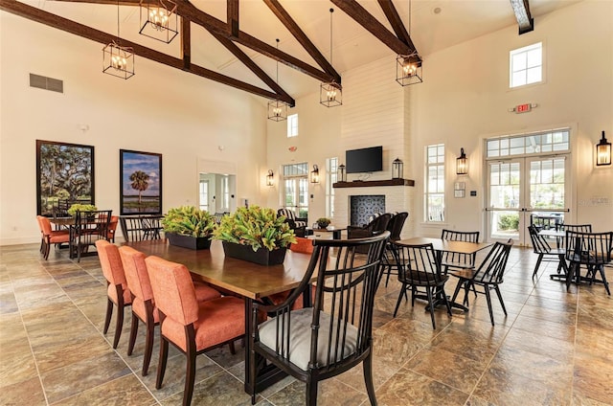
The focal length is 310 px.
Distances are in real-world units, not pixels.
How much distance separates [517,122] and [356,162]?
410 centimetres

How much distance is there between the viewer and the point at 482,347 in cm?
247

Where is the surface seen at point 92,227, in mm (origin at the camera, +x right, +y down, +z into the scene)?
(-4553, 519, 6574)

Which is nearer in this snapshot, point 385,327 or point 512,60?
point 385,327

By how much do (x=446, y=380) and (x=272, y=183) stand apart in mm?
10944

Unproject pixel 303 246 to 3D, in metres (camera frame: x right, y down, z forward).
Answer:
(-0.03, 0.38, 2.67)

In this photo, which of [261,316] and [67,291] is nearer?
[261,316]

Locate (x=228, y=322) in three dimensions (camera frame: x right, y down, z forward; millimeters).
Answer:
(-457, 699, 1812)

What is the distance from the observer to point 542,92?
269 inches

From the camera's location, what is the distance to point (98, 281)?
4375 millimetres

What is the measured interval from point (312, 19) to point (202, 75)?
337cm

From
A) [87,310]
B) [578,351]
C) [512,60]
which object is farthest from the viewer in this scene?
[512,60]

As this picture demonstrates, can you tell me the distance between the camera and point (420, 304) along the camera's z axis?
3475 millimetres

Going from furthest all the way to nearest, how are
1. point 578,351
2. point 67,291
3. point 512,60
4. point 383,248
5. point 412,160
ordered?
point 412,160
point 512,60
point 67,291
point 578,351
point 383,248

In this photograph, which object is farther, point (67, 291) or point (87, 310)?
point (67, 291)

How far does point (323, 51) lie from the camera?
8.99 m

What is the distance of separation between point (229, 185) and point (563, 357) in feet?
35.7

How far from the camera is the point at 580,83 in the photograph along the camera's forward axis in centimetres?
638

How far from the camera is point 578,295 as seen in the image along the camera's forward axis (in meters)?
3.80

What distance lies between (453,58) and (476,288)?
6.37m

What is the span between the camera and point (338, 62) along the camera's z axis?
9.39m

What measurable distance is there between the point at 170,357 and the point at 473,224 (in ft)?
24.8

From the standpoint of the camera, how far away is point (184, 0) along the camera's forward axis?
5.96 meters
